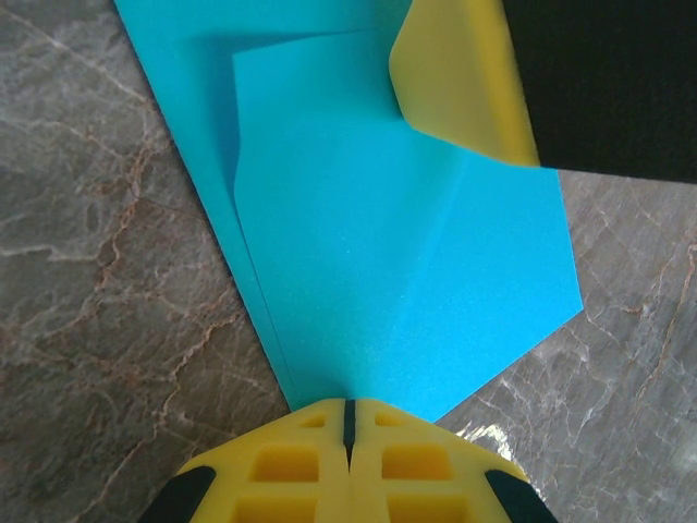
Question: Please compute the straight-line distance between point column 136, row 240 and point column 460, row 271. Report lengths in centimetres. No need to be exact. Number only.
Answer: 7

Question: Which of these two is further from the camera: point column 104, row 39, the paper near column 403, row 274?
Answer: paper near column 403, row 274

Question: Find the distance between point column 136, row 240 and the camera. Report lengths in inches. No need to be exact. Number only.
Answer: 3

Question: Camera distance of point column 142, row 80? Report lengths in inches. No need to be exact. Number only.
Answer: 3

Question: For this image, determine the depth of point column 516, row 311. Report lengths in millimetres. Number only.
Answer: 118

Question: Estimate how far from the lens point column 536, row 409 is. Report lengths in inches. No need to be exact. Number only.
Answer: 5

